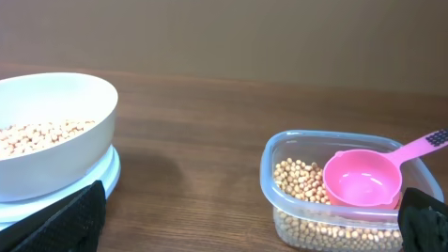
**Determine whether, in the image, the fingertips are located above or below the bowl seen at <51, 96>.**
Below

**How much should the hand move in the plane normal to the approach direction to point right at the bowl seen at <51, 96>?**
Left: 25.0 cm / down: 9.0 cm

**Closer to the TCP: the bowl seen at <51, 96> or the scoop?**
The scoop

